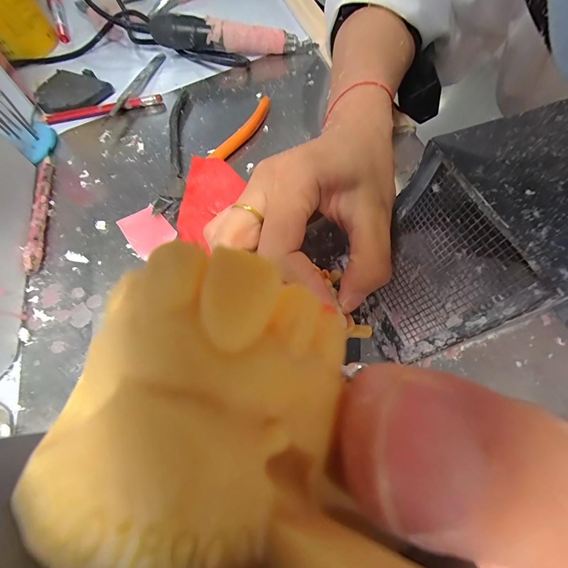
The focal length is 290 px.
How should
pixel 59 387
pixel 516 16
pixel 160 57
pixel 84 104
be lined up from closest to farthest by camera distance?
pixel 59 387
pixel 516 16
pixel 84 104
pixel 160 57

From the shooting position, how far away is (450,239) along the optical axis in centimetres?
14.4

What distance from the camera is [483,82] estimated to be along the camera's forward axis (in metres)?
0.352

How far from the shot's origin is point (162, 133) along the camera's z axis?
0.885ft

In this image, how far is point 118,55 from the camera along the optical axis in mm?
330

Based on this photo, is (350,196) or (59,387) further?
(59,387)

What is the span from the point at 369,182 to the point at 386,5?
165mm

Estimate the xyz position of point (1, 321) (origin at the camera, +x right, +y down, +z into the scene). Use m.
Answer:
(-0.173, 0.023, 0.179)

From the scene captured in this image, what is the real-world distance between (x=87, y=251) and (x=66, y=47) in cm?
30.0

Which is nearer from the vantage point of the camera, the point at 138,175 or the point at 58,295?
the point at 58,295

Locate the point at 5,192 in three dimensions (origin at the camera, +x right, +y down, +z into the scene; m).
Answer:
(-0.202, -0.066, 0.212)

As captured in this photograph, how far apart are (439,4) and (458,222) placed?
206 millimetres

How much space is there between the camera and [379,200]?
0.486ft

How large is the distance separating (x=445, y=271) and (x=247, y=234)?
10.3cm

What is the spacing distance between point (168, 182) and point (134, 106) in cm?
12.2

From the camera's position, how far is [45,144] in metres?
0.262

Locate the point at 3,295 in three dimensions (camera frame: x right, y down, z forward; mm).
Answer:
(-178, 7, 185)

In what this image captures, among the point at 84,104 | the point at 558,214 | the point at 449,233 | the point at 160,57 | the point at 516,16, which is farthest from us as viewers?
the point at 160,57

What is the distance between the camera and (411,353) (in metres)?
0.166

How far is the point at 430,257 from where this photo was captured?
0.156m

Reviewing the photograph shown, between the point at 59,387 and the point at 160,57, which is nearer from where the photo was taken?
the point at 59,387

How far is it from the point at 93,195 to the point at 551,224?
11.56 inches

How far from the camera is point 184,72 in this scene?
1.024 ft
